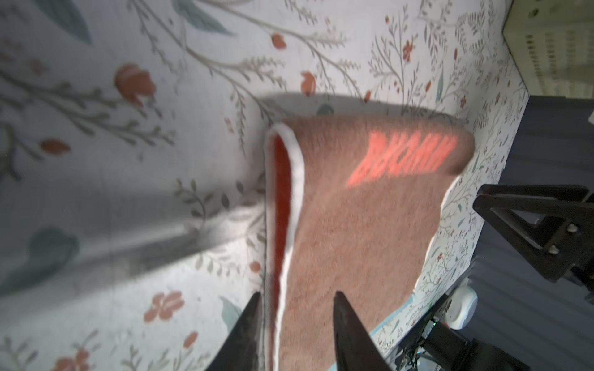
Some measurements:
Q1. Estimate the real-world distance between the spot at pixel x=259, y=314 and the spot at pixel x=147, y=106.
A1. They're about 3.4in apart.

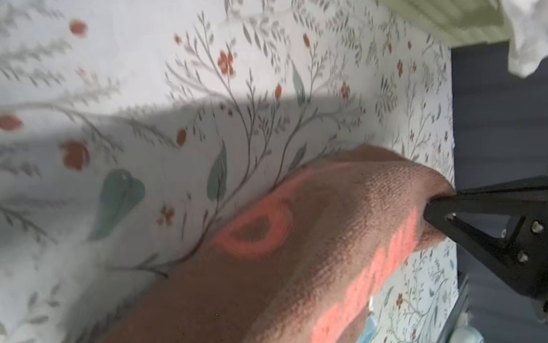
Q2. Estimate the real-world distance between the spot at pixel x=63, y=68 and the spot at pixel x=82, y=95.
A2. They're about 0.4in apart.

